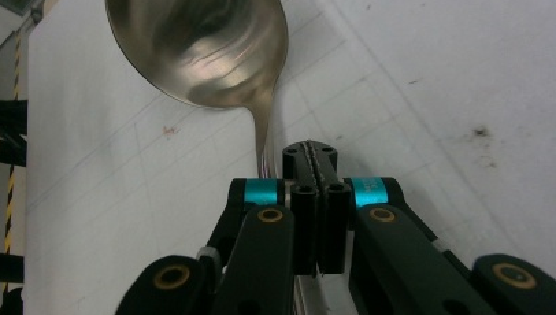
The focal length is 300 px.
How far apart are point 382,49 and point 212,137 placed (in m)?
0.08

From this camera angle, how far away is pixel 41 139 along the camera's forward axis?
0.23 metres

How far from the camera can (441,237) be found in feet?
0.29

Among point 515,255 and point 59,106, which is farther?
point 59,106

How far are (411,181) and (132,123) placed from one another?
155 millimetres

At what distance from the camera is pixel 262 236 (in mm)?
61

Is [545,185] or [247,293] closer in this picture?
[247,293]

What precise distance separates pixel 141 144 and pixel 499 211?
16.4 cm

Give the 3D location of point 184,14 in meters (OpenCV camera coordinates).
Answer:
(-0.037, -0.057, 0.116)

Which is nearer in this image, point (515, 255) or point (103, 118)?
point (515, 255)

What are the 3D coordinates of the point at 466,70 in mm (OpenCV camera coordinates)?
(61, -28, 96)

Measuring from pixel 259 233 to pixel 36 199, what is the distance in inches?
8.95

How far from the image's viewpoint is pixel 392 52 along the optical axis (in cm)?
11.0

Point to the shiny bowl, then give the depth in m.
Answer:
[197, 47], 0.128 m

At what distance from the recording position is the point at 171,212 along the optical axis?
0.14 meters

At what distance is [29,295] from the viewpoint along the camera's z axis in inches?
7.33

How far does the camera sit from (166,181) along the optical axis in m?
0.15

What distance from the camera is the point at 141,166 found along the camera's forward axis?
0.533 feet
